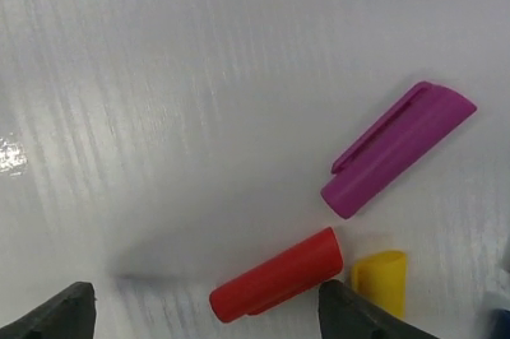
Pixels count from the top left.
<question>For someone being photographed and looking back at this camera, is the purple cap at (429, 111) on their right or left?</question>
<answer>left</answer>
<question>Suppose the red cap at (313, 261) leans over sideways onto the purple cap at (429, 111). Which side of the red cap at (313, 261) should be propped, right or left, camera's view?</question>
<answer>right</answer>
